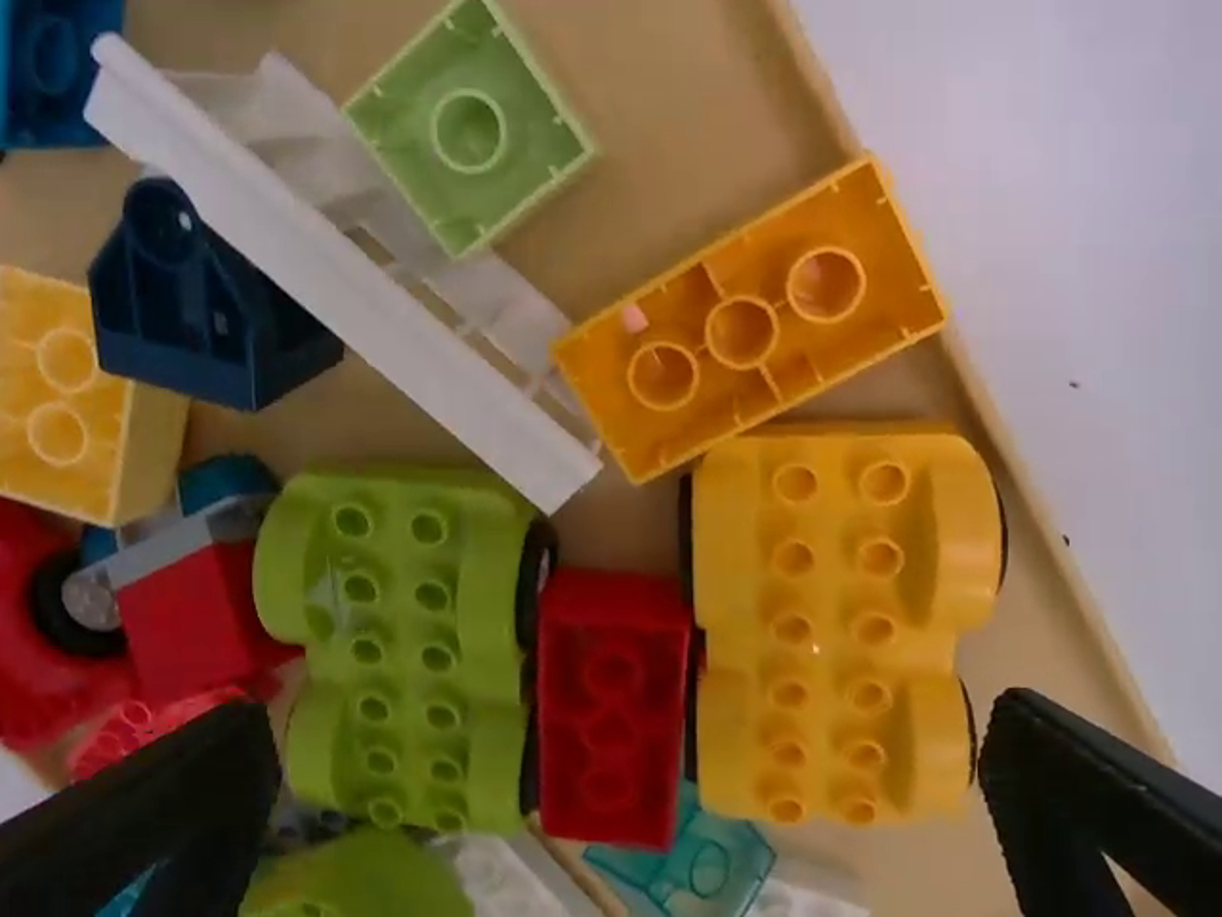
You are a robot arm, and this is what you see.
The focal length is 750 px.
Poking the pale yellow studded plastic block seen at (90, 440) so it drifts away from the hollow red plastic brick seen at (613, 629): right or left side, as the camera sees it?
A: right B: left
A: right
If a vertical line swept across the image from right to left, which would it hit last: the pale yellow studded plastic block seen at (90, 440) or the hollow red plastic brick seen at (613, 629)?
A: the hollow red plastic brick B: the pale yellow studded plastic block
B: the pale yellow studded plastic block
